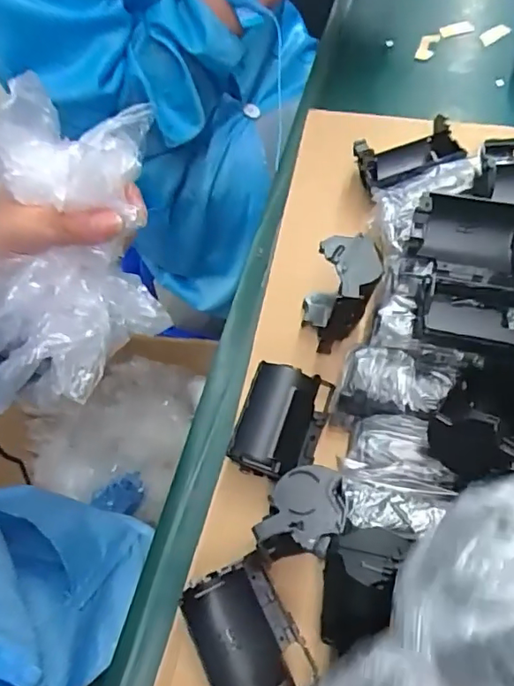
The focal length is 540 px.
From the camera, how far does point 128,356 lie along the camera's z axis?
3.254 feet

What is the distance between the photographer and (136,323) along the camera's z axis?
295mm

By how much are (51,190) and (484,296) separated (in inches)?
9.91

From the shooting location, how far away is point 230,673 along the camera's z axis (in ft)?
0.978

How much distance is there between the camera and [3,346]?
309 millimetres

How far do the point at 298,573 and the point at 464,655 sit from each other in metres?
0.192

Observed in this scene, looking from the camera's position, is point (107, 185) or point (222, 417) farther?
point (222, 417)

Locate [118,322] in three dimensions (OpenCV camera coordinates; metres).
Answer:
(-0.075, -0.011, 0.297)

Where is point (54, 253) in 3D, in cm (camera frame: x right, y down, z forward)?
(-10.5, -4.6, 28.1)

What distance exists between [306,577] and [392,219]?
233 mm

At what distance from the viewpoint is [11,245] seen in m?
0.281

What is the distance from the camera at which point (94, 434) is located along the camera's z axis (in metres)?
1.003

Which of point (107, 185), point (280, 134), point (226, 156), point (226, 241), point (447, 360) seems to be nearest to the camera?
point (107, 185)

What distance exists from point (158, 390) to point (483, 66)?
73.7cm

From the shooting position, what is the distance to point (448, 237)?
346mm

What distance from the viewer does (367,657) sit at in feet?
0.472

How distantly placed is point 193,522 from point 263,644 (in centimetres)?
8.2

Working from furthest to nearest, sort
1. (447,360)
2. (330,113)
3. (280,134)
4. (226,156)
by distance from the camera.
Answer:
(226,156) > (280,134) > (330,113) > (447,360)

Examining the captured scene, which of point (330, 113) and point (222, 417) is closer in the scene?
point (222, 417)

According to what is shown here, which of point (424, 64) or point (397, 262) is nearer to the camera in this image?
point (397, 262)

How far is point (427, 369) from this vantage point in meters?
0.322

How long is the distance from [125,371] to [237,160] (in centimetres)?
49.3

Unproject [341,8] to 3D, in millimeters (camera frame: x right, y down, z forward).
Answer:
(84, -334, 543)
